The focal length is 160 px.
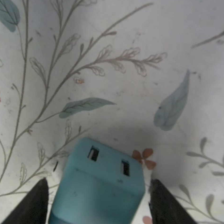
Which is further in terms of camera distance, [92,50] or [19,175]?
[19,175]

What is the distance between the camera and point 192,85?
0.274 feet

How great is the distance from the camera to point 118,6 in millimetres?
75

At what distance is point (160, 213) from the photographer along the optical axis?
0.090 metres

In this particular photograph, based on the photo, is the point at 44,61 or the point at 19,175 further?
the point at 19,175

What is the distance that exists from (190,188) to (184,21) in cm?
8.7

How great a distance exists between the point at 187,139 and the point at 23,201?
87 millimetres

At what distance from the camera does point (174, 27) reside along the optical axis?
76mm

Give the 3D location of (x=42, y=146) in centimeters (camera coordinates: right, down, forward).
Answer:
(-4.7, 2.1, 10.5)

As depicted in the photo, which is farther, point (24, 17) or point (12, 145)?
point (12, 145)

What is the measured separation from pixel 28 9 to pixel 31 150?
8.2 centimetres

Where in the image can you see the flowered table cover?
(200, 57)

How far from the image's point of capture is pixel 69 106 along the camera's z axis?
9.4 cm

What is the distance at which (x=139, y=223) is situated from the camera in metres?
0.113

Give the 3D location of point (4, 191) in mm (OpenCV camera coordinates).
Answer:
(-83, 56, 121)

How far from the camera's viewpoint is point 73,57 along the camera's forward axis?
0.085m

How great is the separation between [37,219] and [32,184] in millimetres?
42

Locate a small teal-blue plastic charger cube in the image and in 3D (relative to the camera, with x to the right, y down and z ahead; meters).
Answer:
(96,195), at (-0.007, 0.036, 0.077)

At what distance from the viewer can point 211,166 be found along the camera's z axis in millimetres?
96
